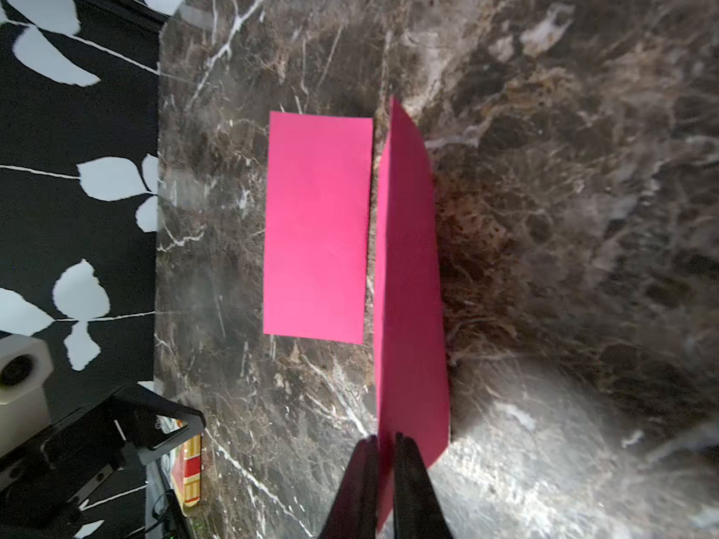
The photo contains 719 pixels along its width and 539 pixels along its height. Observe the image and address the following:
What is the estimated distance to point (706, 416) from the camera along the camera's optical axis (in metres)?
0.076

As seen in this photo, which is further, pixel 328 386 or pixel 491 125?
pixel 328 386

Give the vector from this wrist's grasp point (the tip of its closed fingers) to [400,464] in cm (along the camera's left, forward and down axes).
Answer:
(-0.3, -1.6, -0.5)

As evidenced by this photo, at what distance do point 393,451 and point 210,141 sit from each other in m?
0.390

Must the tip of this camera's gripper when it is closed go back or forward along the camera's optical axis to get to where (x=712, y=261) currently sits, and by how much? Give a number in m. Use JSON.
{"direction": "back", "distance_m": 0.018}

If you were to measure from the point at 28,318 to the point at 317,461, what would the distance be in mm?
637

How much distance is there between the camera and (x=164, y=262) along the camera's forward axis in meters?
0.557

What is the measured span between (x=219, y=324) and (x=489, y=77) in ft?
1.128

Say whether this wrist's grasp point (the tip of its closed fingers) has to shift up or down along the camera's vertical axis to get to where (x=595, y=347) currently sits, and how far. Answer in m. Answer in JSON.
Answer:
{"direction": "up", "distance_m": 0.028}

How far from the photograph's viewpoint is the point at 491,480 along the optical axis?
0.399 feet

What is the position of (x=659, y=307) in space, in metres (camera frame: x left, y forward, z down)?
(-0.090, 0.084, 0.011)

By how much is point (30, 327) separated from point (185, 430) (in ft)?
1.663

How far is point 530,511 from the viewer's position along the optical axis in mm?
111

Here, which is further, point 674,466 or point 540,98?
point 540,98

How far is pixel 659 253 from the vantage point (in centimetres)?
8.4

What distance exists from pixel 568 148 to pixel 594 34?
0.034m

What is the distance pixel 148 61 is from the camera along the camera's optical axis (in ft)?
1.934

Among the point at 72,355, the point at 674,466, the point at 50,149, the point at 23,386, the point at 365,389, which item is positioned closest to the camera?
the point at 674,466

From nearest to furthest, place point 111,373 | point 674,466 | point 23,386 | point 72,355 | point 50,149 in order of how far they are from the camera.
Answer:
1. point 674,466
2. point 23,386
3. point 50,149
4. point 72,355
5. point 111,373

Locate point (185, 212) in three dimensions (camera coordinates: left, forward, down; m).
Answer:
(0.245, 0.452, -0.075)

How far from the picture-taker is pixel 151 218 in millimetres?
639

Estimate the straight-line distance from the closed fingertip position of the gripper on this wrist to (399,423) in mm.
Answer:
9

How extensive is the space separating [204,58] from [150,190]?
345 mm

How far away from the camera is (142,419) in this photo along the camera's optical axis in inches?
10.58

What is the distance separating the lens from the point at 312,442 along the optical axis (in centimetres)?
22.1

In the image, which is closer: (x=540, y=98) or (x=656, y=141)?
(x=656, y=141)

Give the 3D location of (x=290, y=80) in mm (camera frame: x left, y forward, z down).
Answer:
(51, 237, -134)
